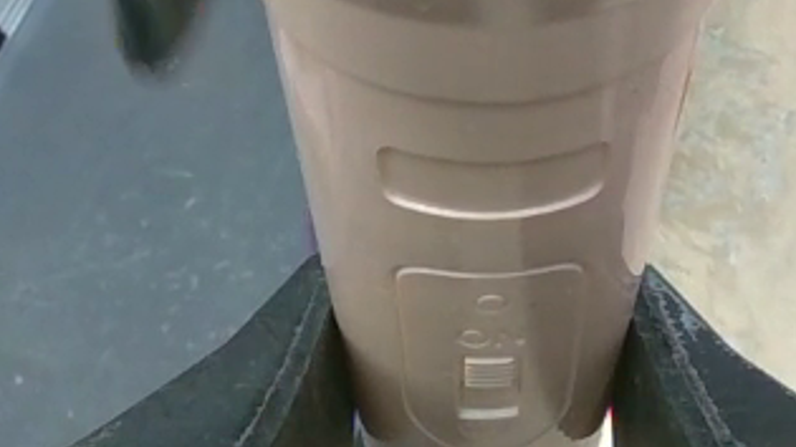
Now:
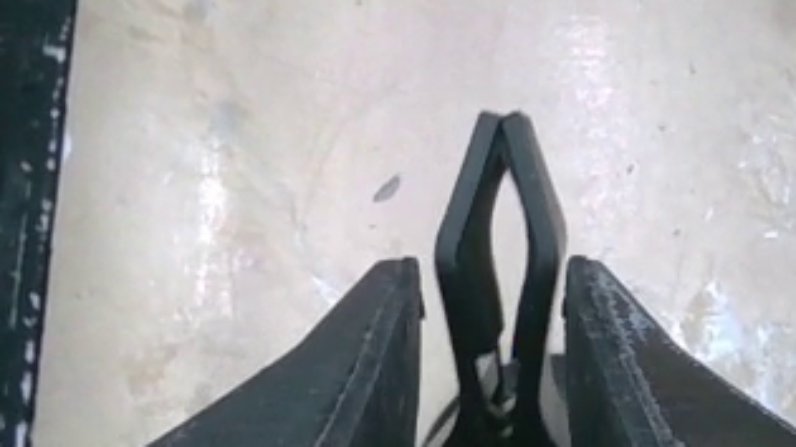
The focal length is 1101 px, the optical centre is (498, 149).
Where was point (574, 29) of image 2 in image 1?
out of view
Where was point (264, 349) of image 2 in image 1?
out of view
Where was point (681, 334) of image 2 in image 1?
out of view
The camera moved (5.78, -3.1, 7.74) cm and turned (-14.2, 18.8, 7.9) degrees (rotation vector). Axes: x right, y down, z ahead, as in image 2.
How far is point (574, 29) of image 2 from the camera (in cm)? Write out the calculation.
Match in image 1: out of view, so can't triangulate
Depth by eye ≈ 46.9 cm
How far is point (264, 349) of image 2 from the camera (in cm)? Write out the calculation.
Match in image 1: out of view, so can't triangulate
Depth by eye ≈ 43.2 cm
